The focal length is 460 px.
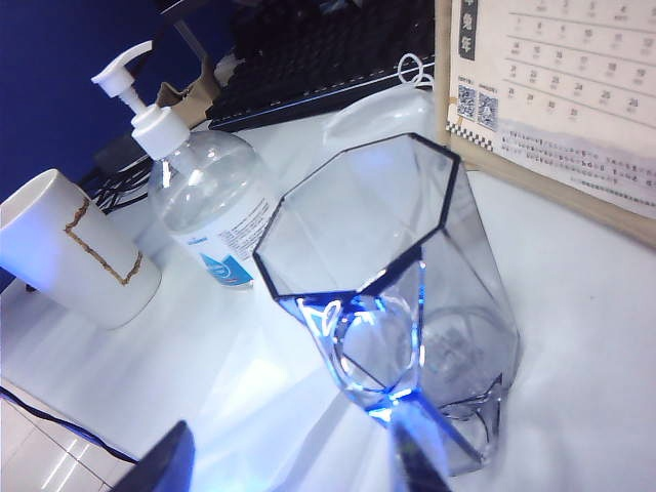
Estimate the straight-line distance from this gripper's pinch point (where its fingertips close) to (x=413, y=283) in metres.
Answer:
0.054

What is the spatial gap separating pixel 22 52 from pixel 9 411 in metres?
1.299

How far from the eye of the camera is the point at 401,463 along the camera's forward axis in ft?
0.278

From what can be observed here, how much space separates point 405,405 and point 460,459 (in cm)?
4.5

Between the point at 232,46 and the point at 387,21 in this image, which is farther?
the point at 232,46

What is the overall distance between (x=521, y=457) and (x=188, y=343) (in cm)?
23.4

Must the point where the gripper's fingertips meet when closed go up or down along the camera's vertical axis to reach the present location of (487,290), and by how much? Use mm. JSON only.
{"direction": "up", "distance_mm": 21}

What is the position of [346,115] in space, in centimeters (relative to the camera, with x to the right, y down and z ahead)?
(1.0, -10.1, 36.6)

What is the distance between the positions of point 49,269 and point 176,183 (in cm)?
12.7

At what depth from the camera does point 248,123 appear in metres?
0.560

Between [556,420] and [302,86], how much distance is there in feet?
1.314

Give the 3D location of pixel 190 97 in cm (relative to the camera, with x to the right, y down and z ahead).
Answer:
(-20.8, -21.2, 67.6)

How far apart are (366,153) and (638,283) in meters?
0.130

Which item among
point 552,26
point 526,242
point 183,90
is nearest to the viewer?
point 552,26

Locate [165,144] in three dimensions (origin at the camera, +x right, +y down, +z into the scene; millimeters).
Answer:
(-105, -63, 291)

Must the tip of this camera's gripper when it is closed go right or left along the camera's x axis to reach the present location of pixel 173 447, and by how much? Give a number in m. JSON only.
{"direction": "left", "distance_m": 0.020}

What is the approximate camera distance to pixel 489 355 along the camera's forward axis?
0.586 ft

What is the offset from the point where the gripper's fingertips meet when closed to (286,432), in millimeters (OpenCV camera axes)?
(-15, 58, 141)

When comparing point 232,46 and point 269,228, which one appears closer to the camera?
point 269,228

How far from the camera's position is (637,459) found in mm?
159

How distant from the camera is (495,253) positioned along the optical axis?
0.821 feet

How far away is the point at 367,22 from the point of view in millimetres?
463

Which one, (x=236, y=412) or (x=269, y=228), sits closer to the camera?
(x=269, y=228)

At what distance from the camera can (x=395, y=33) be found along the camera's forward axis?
42.2 centimetres

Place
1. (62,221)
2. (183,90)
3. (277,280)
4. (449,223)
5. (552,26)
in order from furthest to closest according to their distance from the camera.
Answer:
(183,90), (62,221), (552,26), (277,280), (449,223)

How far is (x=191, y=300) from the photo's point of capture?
0.370 meters

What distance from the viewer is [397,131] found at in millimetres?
362
